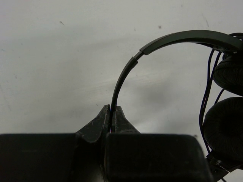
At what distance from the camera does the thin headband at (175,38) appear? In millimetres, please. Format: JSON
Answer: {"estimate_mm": 109}
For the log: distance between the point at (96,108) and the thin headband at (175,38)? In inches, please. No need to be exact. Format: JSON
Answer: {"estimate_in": 9}
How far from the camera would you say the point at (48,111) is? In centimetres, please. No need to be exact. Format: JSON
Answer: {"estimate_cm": 29}
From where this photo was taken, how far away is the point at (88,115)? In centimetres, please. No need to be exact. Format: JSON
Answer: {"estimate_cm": 29}
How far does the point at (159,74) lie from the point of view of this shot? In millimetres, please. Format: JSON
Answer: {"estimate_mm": 309}
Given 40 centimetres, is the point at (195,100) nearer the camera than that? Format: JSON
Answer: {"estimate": true}
